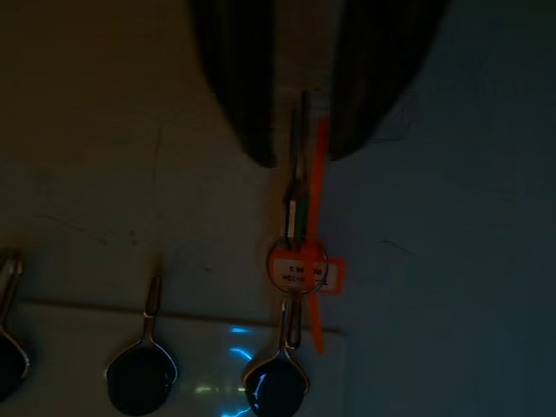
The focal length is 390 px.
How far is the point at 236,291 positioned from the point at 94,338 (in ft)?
0.161

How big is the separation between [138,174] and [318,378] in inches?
3.75

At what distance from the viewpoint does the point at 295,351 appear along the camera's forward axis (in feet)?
0.444

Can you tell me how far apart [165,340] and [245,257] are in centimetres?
3.9

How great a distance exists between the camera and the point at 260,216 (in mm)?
133

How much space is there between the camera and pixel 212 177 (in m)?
0.131

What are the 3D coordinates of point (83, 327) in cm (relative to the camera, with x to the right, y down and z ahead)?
(-6.4, 3.9, 12.5)

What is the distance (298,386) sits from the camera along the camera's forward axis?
13.2cm

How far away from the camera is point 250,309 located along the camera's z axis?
133 mm

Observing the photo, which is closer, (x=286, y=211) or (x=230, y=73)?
(x=230, y=73)

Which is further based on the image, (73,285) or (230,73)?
(73,285)

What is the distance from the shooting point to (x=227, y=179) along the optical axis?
0.132 m

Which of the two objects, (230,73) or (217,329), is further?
(217,329)

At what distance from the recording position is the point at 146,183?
12.8 centimetres

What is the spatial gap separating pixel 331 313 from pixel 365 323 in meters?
0.013

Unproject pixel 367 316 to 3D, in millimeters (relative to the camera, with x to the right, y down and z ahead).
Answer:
(32, 39, 139)

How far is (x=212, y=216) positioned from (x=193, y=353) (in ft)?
0.155

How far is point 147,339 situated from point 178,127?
0.237 feet

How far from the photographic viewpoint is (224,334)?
0.132 metres

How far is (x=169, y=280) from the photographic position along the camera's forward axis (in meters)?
0.129

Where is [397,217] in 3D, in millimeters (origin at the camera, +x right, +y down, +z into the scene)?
(43, 3, 141)
